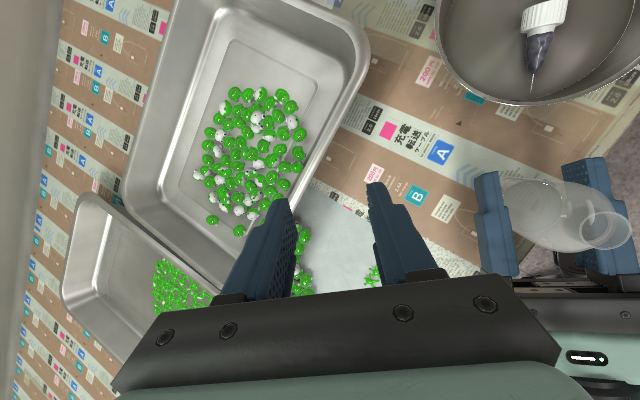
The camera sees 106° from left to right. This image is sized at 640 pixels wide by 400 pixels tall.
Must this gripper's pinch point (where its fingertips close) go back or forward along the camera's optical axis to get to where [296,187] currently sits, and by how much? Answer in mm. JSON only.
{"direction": "forward", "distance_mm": 101}

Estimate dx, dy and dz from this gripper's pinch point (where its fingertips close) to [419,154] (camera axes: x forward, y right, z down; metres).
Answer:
(0.100, 0.097, -0.053)

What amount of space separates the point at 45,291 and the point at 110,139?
1.352 ft

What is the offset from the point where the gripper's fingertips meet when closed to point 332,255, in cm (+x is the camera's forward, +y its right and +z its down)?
(14.6, 0.9, 6.2)

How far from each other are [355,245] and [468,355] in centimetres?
24.3

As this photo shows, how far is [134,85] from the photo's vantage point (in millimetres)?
371

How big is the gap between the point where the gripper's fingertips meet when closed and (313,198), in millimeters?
145

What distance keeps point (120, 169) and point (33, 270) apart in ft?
1.272

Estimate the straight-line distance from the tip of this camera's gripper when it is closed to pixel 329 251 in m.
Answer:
0.157

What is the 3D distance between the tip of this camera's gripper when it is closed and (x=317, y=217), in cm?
14.7

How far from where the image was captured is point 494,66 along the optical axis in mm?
214

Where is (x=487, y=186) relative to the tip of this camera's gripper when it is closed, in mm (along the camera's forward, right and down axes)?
(22, 114, -16)

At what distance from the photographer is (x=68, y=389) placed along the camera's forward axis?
0.553m

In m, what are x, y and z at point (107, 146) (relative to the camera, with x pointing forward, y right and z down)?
(0.408, -0.355, -0.089)

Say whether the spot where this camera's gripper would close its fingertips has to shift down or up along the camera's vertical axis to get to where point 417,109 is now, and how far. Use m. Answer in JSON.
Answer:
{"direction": "up", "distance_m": 0.098}

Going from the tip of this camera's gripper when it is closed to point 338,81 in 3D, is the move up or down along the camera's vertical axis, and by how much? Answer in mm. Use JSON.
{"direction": "up", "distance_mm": 136}

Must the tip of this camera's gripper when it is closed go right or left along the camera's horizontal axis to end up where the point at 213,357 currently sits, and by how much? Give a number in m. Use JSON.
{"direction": "left", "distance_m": 0.031}

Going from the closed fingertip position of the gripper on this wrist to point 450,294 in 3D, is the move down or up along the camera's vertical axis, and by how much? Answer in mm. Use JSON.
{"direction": "down", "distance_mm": 16}

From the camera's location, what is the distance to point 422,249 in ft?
0.282

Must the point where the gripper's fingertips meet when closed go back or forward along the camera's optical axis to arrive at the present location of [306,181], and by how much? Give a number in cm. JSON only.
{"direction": "forward", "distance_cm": 9.8}
